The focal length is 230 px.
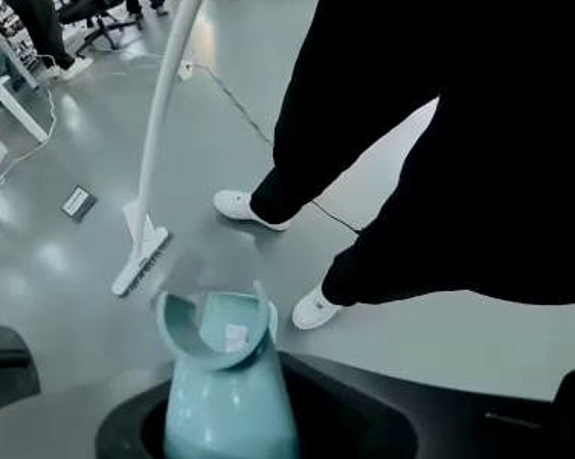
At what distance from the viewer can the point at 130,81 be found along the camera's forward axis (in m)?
1.19

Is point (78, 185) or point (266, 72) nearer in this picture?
point (78, 185)

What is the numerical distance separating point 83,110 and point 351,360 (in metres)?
1.99

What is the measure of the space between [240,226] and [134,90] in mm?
1198

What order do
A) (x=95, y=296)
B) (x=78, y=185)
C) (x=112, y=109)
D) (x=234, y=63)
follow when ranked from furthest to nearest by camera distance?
(x=234, y=63)
(x=112, y=109)
(x=78, y=185)
(x=95, y=296)

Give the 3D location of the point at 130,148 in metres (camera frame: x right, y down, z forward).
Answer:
(-0.765, -0.417, 0.956)

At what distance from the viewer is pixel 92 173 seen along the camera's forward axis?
0.89 meters

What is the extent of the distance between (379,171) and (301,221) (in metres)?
0.47

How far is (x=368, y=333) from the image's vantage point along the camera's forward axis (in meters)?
0.74

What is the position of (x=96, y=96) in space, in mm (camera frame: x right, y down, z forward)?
(-1237, -928, 1120)

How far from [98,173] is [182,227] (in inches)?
22.99

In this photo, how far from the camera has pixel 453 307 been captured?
2.677 feet

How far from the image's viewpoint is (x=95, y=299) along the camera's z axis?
669 millimetres

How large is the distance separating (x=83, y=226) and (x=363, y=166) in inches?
50.84

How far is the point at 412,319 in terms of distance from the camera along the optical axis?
77.9cm

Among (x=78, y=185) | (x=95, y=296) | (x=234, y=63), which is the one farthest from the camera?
(x=234, y=63)

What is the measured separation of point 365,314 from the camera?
0.77 metres

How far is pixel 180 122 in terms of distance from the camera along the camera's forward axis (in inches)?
40.88

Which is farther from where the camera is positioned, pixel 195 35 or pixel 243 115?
pixel 195 35

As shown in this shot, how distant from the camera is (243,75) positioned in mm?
1220

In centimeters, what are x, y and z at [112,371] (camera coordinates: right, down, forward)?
(-60.2, 49.9, 57.9)

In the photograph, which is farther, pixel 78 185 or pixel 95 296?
pixel 78 185

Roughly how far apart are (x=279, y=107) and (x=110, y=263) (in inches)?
42.25
